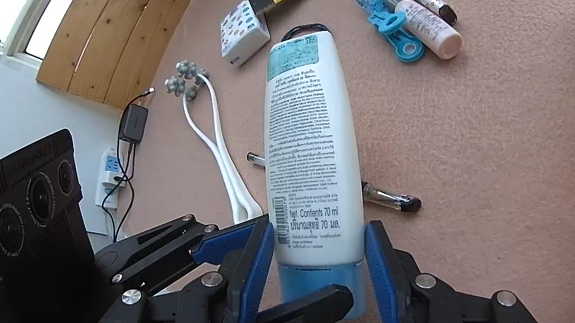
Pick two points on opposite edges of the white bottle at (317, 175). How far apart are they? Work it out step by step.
Physical span ≈ 3.9 cm
Opposite edges: (266, 180), (359, 172)
Span in pixels = sqrt((359 - 266)^2 + (180 - 172)^2) = 93 px
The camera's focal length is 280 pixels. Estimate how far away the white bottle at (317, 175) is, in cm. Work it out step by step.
Depth = focal length * physical span / span in pixels = 280 * 3.9 / 93 = 11.7 cm
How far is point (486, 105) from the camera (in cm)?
13.6
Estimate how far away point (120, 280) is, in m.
0.100
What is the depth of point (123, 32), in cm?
42.5
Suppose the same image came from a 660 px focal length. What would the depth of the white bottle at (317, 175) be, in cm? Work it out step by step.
Depth = focal length * physical span / span in pixels = 660 * 3.9 / 93 = 27.7 cm
